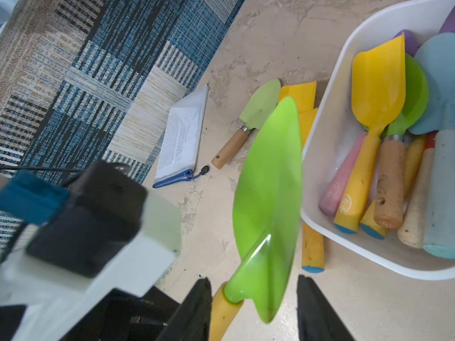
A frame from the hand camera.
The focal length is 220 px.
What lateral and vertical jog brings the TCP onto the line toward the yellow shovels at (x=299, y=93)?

right by 7.3 cm; up by 2.2 cm

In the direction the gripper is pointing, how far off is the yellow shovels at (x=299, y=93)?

30.2 cm

